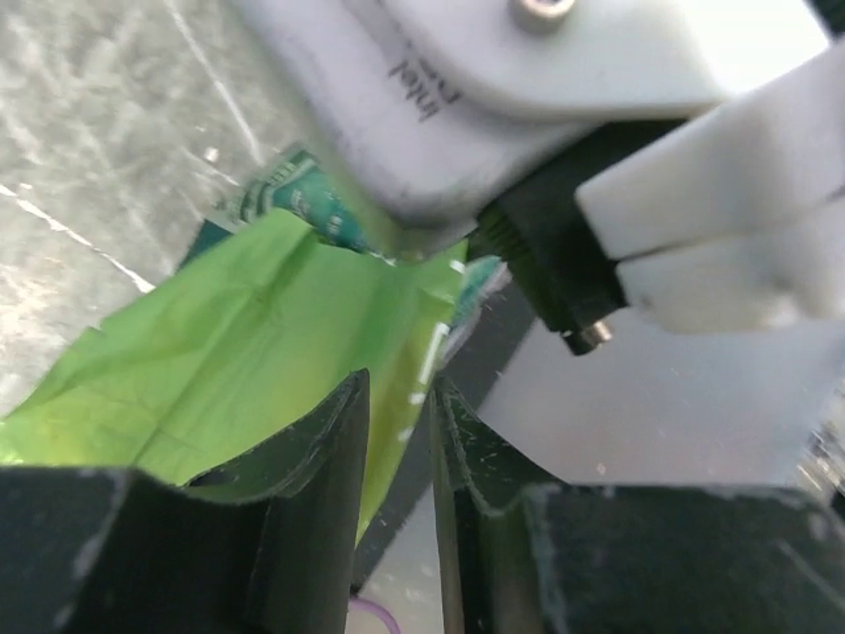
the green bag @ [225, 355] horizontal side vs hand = Left.
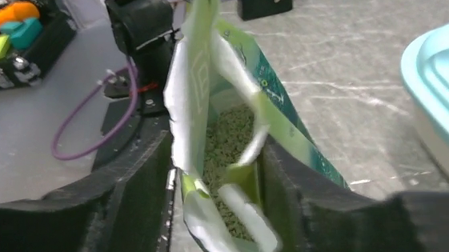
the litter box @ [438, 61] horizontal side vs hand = Right.
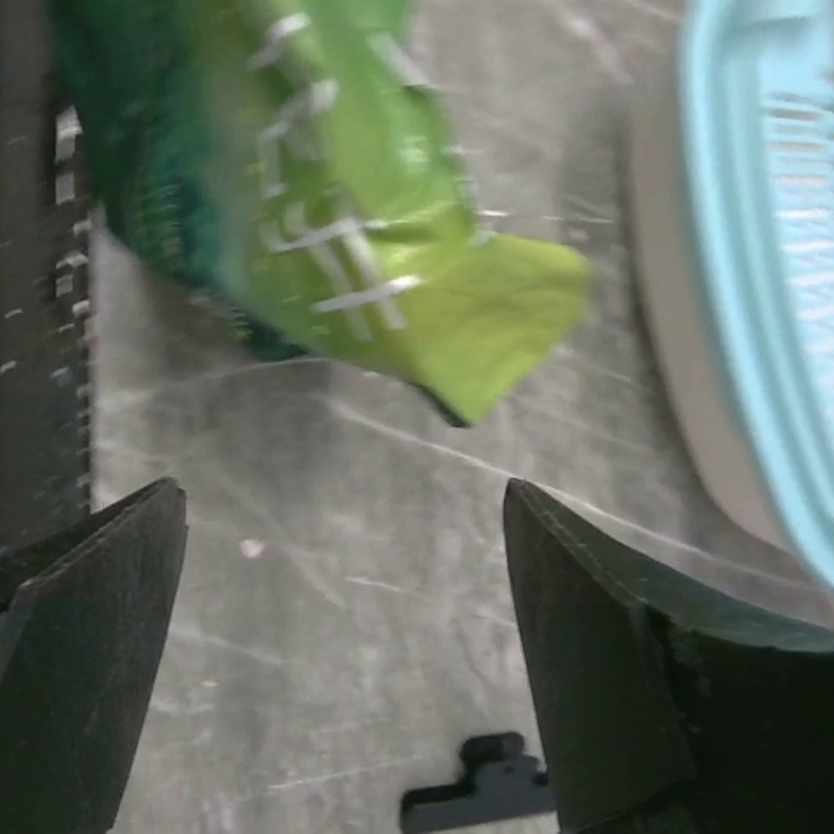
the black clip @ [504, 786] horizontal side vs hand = Right.
